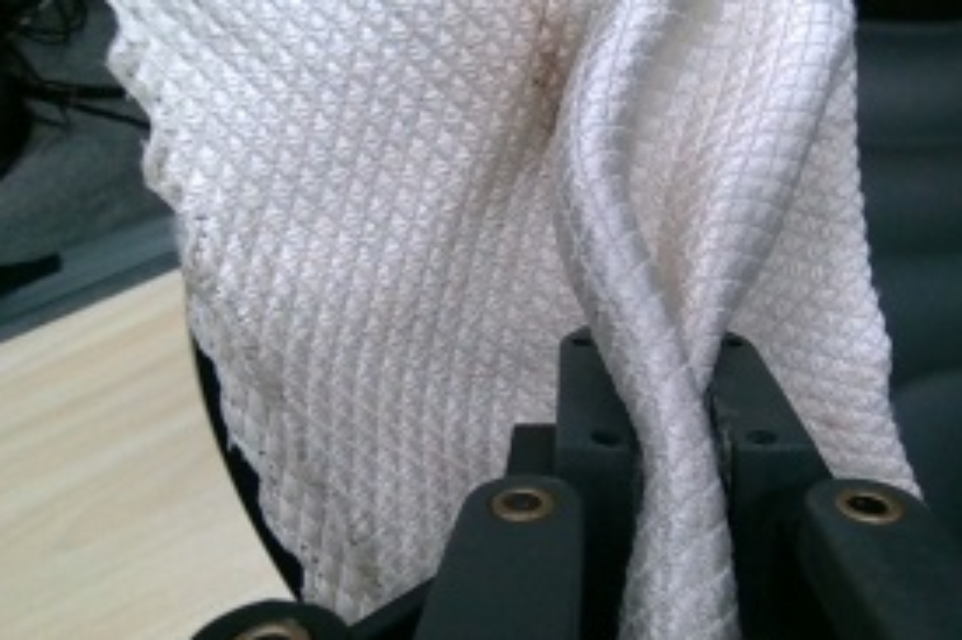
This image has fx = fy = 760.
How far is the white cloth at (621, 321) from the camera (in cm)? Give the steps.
Actual size: about 11.7 cm
Edge pixels: (222, 373), (871, 290)
Size in pixels = sqrt((871 - 222)^2 + (373 - 290)^2) = 654 px
Depth = focal length * actual size / size in pixels = 760 * 11.7 / 654 = 13.6 cm
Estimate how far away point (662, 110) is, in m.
0.12
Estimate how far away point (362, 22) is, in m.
0.13
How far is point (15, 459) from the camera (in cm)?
33.4
